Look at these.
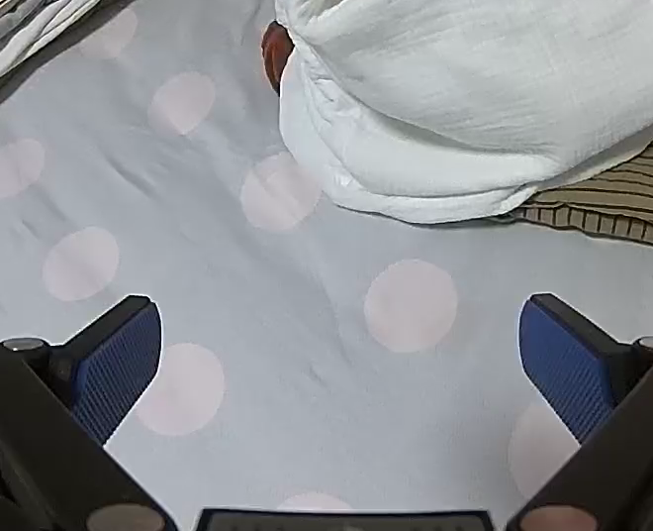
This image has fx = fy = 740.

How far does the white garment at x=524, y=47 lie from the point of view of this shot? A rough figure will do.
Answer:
approximately 429 millimeters
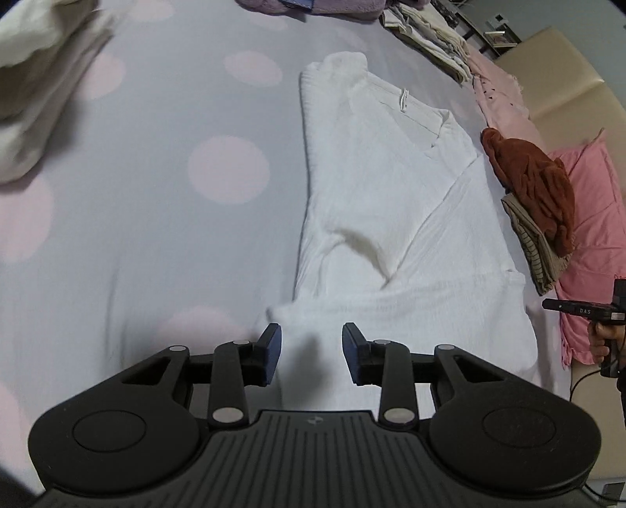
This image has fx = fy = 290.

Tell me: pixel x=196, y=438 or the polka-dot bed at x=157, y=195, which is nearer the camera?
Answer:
pixel x=196, y=438
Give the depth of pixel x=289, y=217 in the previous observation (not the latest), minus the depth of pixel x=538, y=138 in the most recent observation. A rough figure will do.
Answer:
-156 millimeters
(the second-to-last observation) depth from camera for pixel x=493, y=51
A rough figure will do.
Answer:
approximately 432 millimeters
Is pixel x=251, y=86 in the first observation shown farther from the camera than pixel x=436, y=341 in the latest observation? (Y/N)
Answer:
Y
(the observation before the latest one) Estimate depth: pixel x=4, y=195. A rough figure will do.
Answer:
approximately 644 millimeters
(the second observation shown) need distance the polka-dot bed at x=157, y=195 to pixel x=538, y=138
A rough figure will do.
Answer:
approximately 1113 millimeters
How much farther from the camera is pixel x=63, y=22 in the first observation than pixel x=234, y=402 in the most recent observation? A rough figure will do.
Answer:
635 millimeters
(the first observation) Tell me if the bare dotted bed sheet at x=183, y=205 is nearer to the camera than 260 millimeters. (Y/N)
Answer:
N
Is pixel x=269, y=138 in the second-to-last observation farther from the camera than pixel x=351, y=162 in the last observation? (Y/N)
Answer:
Y
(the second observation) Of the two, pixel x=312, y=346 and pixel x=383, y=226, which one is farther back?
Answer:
pixel x=383, y=226
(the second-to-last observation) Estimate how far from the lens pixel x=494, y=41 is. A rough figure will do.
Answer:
approximately 430 millimeters
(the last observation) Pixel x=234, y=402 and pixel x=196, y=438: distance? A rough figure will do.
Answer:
approximately 16 millimeters
